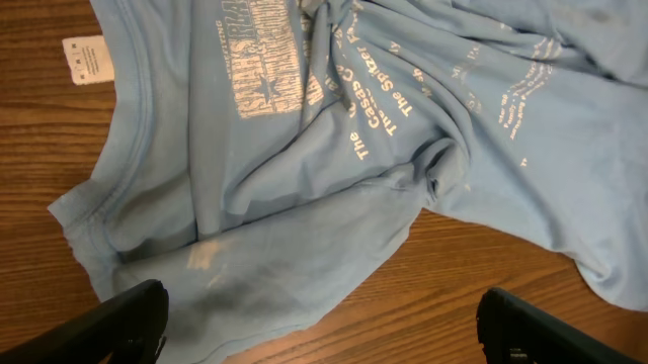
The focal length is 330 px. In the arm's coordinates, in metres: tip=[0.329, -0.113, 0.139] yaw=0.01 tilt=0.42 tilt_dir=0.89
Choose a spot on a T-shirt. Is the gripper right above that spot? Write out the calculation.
T-shirt: at (320, 116)
Going straight down, the gripper lands at: (267, 203)
Offset right in the picture ≈ 0.040 m
Offset up in the picture ≈ 0.063 m
Picture right, in the arm's axes = (cos(yaw), sin(yaw)) = (cos(0.01), sin(0.01)) = (1.000, 0.010)
Picture up, in the arm's axes = (-sin(yaw), cos(yaw)) = (-0.010, 1.000)
Move = offset right · picture right + offset up · picture up = 0.040 · (1.000, 0.010) + 0.063 · (-0.010, 1.000) = (0.039, 0.063) m
New position = tip + move = (0.329, -0.113) + (0.039, 0.063) = (0.368, -0.050) m
Length of the move = √(0.039² + 0.063²) = 0.074 m
Lined up (within 0.02 m)? 0.074 ≥ 0.02, so no
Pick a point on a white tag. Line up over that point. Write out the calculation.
White tag: at (86, 49)
Going straight down, the gripper lands at: (267, 203)
Offset right in the picture ≈ -0.105 m
Offset up in the picture ≈ 0.099 m
Picture right, in the arm's axes = (cos(yaw), sin(yaw)) = (cos(0.01), sin(0.01)) = (1.000, 0.010)
Picture up, in the arm's axes = (-sin(yaw), cos(yaw)) = (-0.010, 1.000)
Move = offset right · picture right + offset up · picture up = -0.105 · (1.000, 0.010) + 0.099 · (-0.010, 1.000) = (-0.106, 0.098) m
New position = tip + move = (0.329, -0.113) + (-0.106, 0.098) = (0.223, -0.015) m
Length of the move = √((-0.106)² + 0.098²) = 0.144 m
Lined up before the move (within 0.02 m)? 0.144 ≥ 0.02, so no
